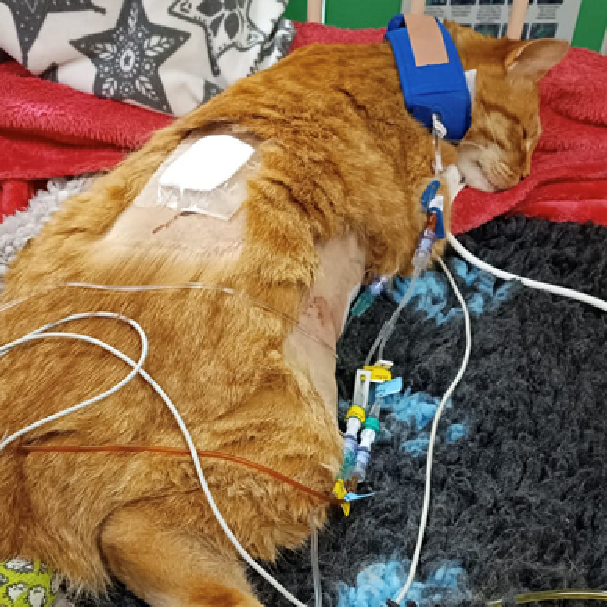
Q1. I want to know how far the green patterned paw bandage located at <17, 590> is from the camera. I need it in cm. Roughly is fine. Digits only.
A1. 60

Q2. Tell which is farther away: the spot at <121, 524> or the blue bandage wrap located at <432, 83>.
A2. blue bandage wrap located at <432, 83>

